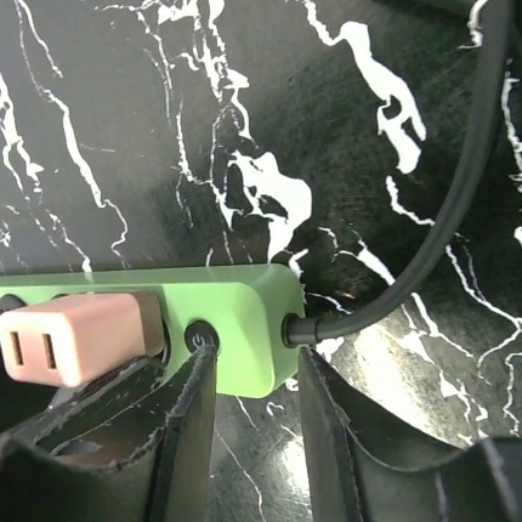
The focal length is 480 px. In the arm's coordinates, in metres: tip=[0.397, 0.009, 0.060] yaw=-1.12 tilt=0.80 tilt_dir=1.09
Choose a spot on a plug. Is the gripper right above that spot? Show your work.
Plug: at (66, 340)
Spot straight below the gripper: (298, 331)
Offset right in the picture ≈ -0.054 m
Offset up in the picture ≈ 0.005 m
Picture right, in the arm's axes = (cos(yaw), sin(yaw)) = (cos(-1.12), sin(-1.12)) = (0.436, -0.900)
Picture up, in the arm's axes = (-sin(yaw), cos(yaw)) = (0.900, 0.436)
Move = offset right · picture right + offset up · picture up = -0.054 · (0.436, -0.900) + 0.005 · (0.900, 0.436) = (-0.019, 0.051) m
Goal = tip + move = (0.397, 0.009) + (-0.019, 0.051) = (0.378, 0.060) m
Length of the move = √((-0.019)² + 0.051²) = 0.054 m
Lined up (within 0.02 m)? 0.054 ≥ 0.02, so no
